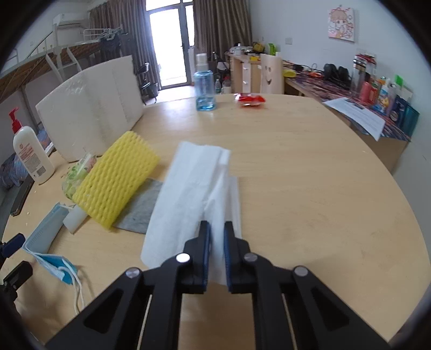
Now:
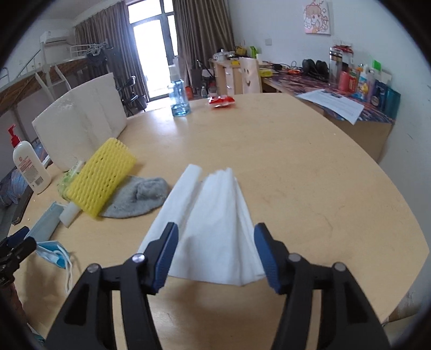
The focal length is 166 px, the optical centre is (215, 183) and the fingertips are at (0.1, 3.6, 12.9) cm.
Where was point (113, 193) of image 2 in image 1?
[131, 199]
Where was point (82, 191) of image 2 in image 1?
[93, 196]
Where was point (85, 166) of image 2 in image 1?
[97, 164]
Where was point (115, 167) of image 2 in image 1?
[134, 168]
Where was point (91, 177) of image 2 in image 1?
[104, 180]
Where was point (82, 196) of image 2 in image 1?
[93, 204]
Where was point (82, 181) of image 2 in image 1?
[94, 184]
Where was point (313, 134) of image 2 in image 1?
[345, 149]
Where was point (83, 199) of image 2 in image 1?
[94, 208]
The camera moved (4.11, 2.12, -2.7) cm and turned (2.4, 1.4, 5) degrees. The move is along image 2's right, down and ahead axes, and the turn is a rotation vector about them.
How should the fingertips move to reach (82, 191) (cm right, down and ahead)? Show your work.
Match in image 1: (93, 196)
Lens distortion: too large to triangulate
Estimated depth ≈ 15.9 cm
Right of the camera ≈ -16.9 cm
Down from the camera ≈ 1.0 cm
Offset = (right, down, depth) - fingertips = (-16.9, 1.0, 15.9) - (0.1, 3.6, 12.9) = (-17.0, -2.6, 3.0) cm
Between the fingers? no
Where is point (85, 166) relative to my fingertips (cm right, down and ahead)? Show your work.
Match in image 1: (97, 164)
Lens distortion: too large to triangulate
Estimated depth ≈ 17.6 cm
Right of the camera ≈ -18.1 cm
Down from the camera ≈ -2.3 cm
Offset = (right, down, depth) - fingertips = (-18.1, -2.3, 17.6) - (0.1, 3.6, 12.9) = (-18.2, -5.9, 4.7) cm
Between the fingers? no
